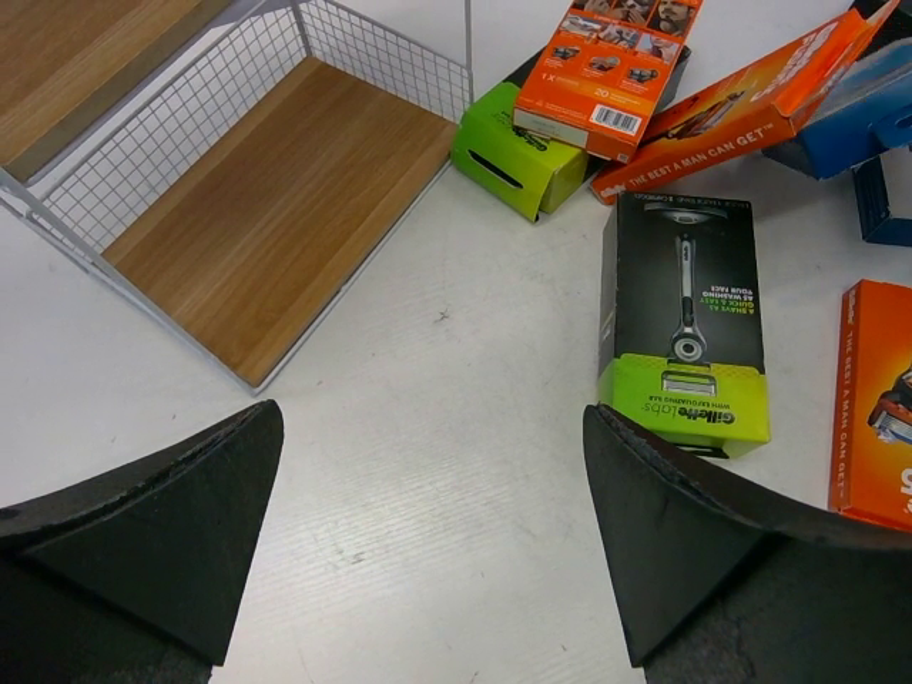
please estimate depth for the orange pack at (590, 93)
(Unit: meters) Roughly is fine.
0.42
is the orange pack at (590, 93) more right than the gripper fingers
Return a boolean.
True
